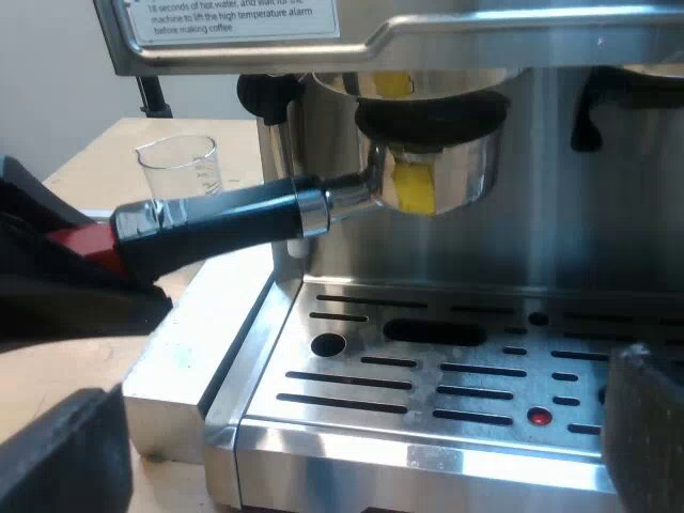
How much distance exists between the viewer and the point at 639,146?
31.0 centimetres

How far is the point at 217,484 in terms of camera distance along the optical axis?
32.2cm

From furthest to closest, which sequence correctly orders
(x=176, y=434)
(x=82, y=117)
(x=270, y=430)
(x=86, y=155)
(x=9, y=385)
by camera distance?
(x=82, y=117)
(x=86, y=155)
(x=9, y=385)
(x=176, y=434)
(x=270, y=430)

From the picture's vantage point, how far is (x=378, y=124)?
0.257m

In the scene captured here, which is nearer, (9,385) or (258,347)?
(258,347)

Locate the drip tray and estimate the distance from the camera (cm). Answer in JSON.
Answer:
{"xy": [428, 385], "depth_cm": 32.2}

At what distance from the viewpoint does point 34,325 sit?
0.789 feet

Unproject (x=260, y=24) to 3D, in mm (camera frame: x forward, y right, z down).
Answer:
(205, -28, -76)

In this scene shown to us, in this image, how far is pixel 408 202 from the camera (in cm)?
26.2

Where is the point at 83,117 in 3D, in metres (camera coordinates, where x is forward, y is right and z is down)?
(1.337, -0.543, -0.307)

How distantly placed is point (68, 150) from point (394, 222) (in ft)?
4.000

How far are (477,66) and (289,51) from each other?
0.193 feet

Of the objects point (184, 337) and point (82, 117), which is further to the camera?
point (82, 117)

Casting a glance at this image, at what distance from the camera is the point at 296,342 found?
0.356 meters

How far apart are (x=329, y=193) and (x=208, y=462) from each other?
0.147 meters

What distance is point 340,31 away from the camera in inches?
7.88

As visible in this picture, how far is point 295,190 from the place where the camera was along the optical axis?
26.5 centimetres

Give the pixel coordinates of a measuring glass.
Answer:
[180, 166]

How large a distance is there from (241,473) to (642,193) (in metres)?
0.239
